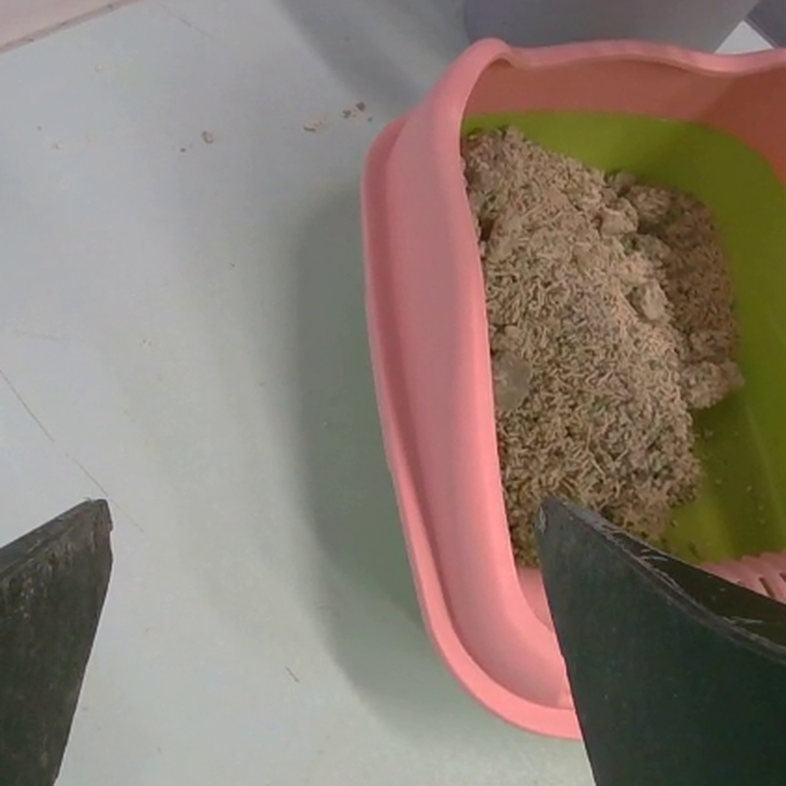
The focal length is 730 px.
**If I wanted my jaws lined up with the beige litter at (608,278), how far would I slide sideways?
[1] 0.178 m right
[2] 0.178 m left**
[1]

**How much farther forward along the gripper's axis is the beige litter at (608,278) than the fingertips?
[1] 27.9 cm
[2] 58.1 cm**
[1]

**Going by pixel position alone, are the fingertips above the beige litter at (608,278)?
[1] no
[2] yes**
[1]

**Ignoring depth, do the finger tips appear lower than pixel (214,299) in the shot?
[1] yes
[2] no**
[1]

